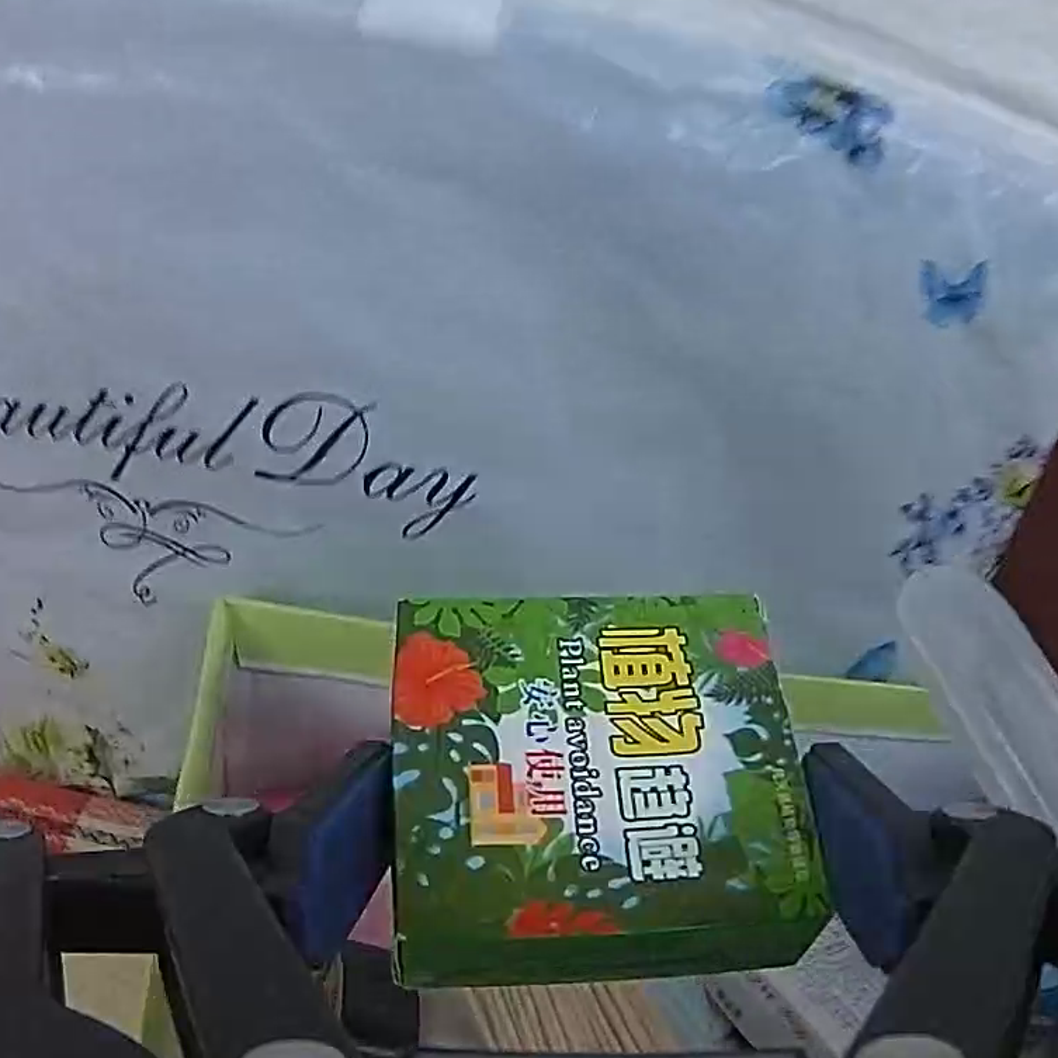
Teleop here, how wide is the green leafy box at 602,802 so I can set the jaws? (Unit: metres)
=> Approximately 0.055 m.
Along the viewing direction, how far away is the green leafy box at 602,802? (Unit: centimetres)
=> Maybe 13.4 cm.
